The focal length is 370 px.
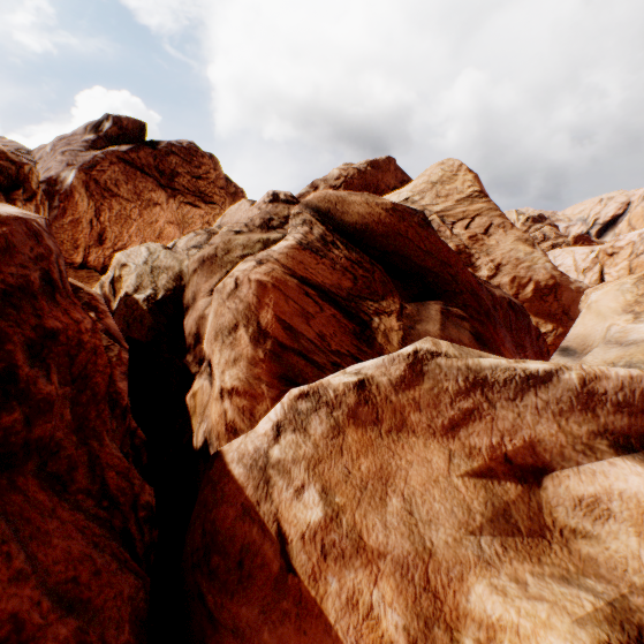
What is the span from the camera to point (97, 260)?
2860cm

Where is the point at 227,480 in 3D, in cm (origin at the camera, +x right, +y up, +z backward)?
(-119, -201, -463)

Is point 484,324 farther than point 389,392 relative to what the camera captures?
Yes

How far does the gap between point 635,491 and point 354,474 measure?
9.44ft

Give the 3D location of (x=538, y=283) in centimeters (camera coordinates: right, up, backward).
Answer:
(1995, 346, -3337)

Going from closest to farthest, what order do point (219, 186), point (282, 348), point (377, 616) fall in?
point (377, 616) → point (282, 348) → point (219, 186)

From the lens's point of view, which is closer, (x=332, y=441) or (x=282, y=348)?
(x=332, y=441)

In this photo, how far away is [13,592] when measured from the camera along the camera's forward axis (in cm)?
271

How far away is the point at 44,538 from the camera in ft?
11.1

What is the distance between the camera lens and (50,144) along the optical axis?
33047 mm

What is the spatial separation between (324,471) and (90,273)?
3089 centimetres

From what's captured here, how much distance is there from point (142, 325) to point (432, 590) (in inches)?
426

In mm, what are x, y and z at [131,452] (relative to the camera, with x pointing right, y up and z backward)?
(-3806, -2623, -7454)

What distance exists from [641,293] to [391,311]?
528 centimetres

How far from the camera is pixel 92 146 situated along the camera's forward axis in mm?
31200

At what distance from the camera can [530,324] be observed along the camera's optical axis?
50.5 ft

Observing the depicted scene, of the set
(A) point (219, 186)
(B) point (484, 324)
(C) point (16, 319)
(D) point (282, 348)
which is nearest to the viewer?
(C) point (16, 319)

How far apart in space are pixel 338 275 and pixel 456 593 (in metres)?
7.80

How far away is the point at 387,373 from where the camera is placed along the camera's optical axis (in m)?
5.00

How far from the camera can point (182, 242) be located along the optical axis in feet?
60.6

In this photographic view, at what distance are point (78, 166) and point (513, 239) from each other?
1522 inches

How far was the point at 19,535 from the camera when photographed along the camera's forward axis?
3.12 m

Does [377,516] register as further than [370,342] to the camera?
No
